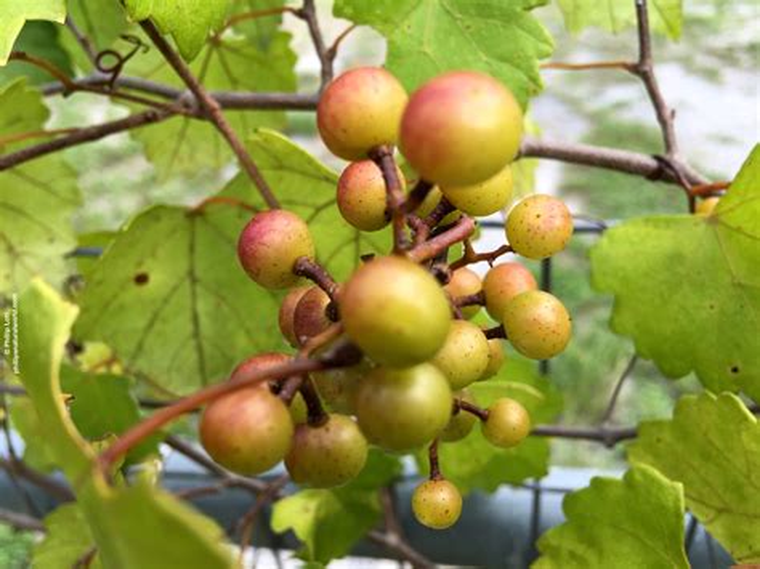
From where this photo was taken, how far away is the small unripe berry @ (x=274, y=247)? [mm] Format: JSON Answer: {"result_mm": 221}
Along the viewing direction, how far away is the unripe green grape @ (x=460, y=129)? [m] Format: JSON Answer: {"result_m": 0.178}
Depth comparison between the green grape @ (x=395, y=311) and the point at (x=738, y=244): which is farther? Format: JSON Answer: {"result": "point at (x=738, y=244)"}
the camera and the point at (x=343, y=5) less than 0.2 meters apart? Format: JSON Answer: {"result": false}
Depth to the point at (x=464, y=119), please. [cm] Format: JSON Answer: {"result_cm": 17.8}
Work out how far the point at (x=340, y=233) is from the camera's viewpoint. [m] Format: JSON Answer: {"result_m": 0.329}
